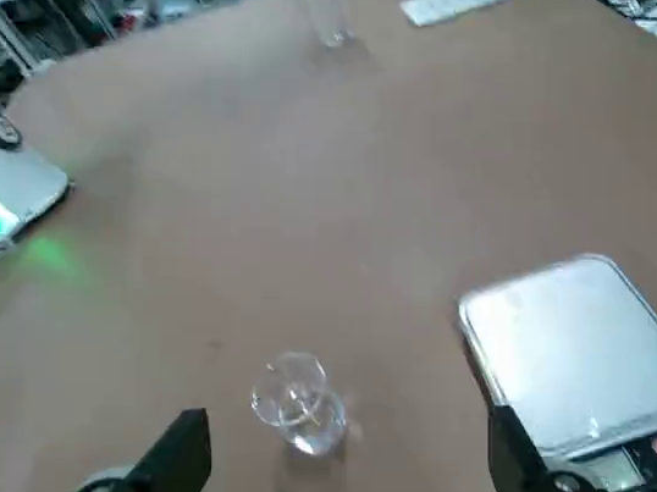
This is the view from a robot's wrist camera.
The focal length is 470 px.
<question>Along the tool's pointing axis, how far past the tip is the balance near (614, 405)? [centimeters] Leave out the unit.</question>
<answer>17.1</answer>
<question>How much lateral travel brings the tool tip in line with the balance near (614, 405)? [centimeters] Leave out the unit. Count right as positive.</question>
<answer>17.6</answer>
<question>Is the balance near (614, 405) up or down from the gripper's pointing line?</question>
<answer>down</answer>
